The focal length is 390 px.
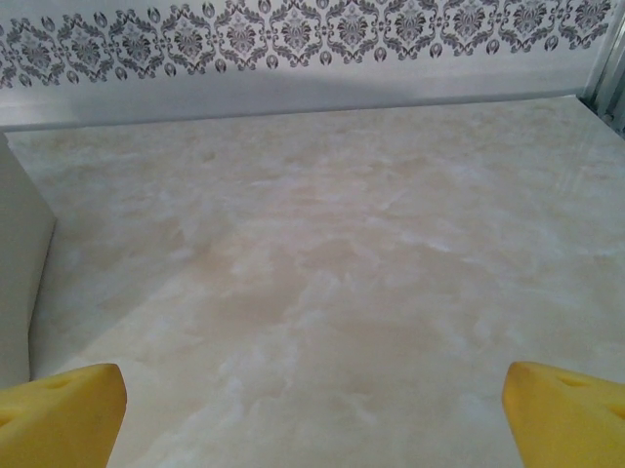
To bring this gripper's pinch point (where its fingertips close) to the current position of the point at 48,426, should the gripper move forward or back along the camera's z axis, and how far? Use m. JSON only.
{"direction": "back", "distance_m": 0.026}

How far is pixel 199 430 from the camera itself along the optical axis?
0.580 ft

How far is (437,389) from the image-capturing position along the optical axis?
18.2 cm

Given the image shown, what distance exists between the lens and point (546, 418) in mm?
79

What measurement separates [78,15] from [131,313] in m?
0.362

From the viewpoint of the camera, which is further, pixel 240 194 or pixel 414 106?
pixel 414 106

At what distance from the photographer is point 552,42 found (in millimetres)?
402

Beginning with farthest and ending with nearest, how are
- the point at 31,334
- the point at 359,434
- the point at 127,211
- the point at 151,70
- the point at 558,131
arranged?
the point at 151,70
the point at 558,131
the point at 127,211
the point at 31,334
the point at 359,434

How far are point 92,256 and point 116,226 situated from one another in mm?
33

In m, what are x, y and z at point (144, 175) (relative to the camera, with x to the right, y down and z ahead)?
(-0.154, -0.058, 0.350)

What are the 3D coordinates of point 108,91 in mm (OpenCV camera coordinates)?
(-245, -177, 456)

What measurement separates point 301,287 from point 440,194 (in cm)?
13.5

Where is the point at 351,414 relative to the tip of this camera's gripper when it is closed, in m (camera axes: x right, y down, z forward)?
(0.017, 0.046, 0.083)

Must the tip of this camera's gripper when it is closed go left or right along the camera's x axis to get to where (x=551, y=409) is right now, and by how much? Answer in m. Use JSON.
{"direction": "right", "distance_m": 0.048}

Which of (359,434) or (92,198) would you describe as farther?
(92,198)

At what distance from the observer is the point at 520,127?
360 millimetres

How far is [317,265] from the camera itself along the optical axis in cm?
24.8

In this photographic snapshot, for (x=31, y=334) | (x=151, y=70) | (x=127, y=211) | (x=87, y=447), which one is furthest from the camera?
(x=151, y=70)

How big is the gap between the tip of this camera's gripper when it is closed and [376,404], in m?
0.100

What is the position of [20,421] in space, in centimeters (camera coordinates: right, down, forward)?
(-5.0, 3.2, 6.5)

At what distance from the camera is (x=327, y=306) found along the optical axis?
0.734 ft

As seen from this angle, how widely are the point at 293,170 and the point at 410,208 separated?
0.359 feet

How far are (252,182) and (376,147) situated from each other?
0.388 ft

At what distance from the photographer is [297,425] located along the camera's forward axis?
0.574 feet

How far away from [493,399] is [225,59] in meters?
0.415

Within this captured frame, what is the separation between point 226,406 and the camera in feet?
0.606

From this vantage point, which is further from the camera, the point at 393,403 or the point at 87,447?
the point at 393,403
